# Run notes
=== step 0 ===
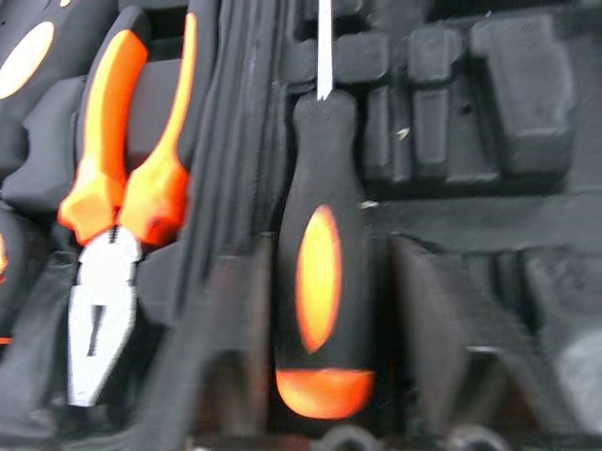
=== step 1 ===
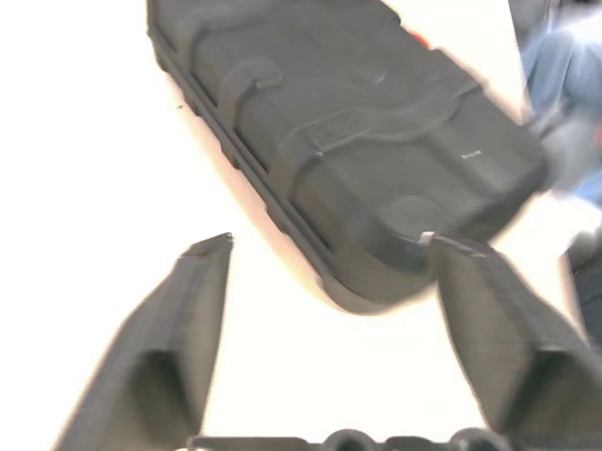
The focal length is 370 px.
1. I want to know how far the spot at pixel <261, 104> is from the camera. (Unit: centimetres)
around 17.0 cm
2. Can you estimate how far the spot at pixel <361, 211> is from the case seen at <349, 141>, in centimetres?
around 3.6 cm
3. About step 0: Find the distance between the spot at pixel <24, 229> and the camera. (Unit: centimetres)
around 12.4 cm
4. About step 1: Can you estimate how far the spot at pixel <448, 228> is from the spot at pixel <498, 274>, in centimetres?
around 6.5 cm
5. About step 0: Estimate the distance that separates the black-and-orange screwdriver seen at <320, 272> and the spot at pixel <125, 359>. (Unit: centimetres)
around 6.1 cm
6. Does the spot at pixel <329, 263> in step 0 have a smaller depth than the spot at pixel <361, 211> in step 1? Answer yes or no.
yes
